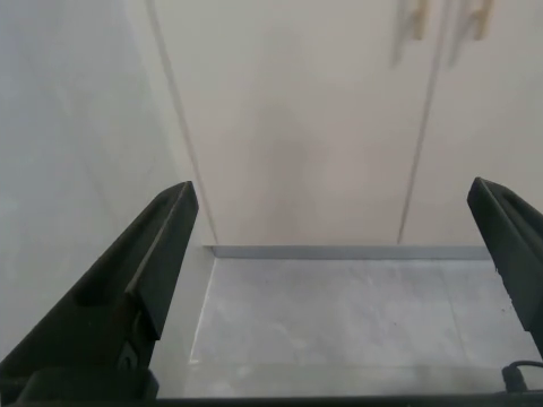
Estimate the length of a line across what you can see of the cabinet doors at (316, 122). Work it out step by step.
Actual size ≈ 39.3 cm
Edges: (187, 122), (422, 122)
Apparent size = 422 - 187 = 235 px
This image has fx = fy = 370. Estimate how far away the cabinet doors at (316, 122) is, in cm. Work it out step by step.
Distance = focal length · actual size / apparent size = 370 · 39.3 / 235 = 61.9 cm
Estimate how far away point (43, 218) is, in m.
0.407
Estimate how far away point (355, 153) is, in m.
0.651
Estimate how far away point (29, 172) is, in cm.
39.2
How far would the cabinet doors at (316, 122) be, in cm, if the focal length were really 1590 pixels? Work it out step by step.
Distance = focal length · actual size / apparent size = 1590 · 39.3 / 235 = 265.9 cm
